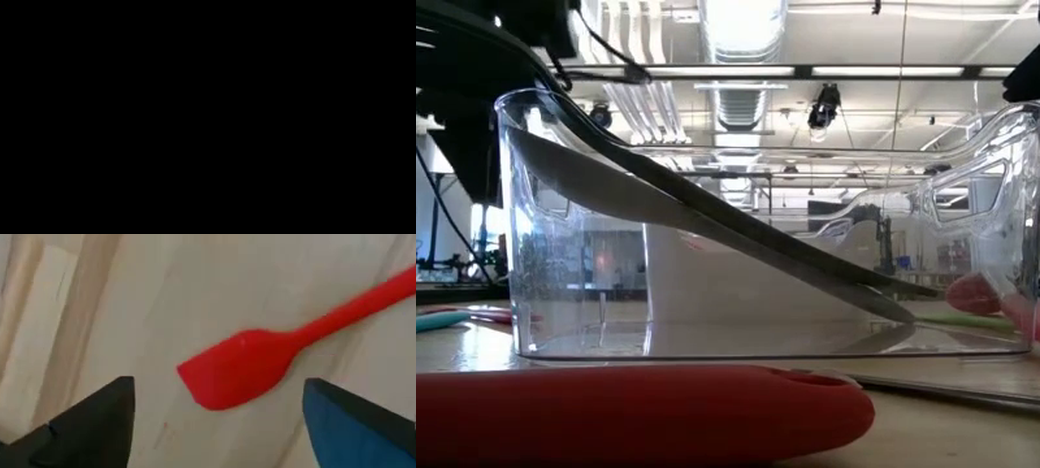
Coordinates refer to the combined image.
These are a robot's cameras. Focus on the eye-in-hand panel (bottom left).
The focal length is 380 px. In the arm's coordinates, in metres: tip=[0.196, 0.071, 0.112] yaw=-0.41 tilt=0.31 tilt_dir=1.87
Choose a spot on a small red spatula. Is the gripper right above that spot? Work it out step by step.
Small red spatula: pixel (252, 369)
Spot straight below the gripper: (243, 337)
Error right in the picture ≈ 0.006 m
Error up in the picture ≈ -0.018 m
Picture right, in the arm's axes = (cos(yaw), sin(yaw)) = (cos(-0.41), sin(-0.41)) = (0.917, -0.399)
Picture up, in the arm's axes = (-sin(yaw), cos(yaw)) = (0.399, 0.917)
Move = error right × picture right + error up × picture up = 0.006 × (0.917, -0.399) + (-0.018) × (0.399, 0.917) = (-0.002, -0.019) m
Goal = tip + move = (0.196, 0.071) + (-0.002, -0.019) = (0.194, 0.052) m
Distance to move = √((-0.002)² + (-0.019)²) = 0.019 m
Lined up (within 0.02 m)? 0.019 < 0.02, so yes
